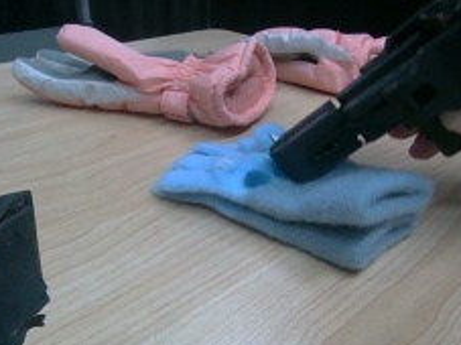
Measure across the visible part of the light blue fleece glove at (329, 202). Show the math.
Physical span: about 12.8 cm
Edge pixels: (190, 154), (410, 231)
Span in the image = sqrt((410 - 190)^2 + (231 - 154)^2) = 233 px
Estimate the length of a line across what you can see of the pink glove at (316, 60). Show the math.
Physical span: about 4.9 cm
Edge pixels: (312, 86), (321, 30)
Span in the image = sqrt((321 - 312)^2 + (86 - 30)^2) = 57 px
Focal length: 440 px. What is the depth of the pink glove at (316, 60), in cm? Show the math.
Distance from the camera = focal length * physical span / span in the image = 440 * 4.9 / 57 = 37.8 cm
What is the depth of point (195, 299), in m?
0.182
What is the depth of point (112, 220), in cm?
22.9
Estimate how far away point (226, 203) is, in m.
0.229
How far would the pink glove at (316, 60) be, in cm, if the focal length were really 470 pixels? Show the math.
Distance from the camera = focal length * physical span / span in the image = 470 * 4.9 / 57 = 40.4 cm
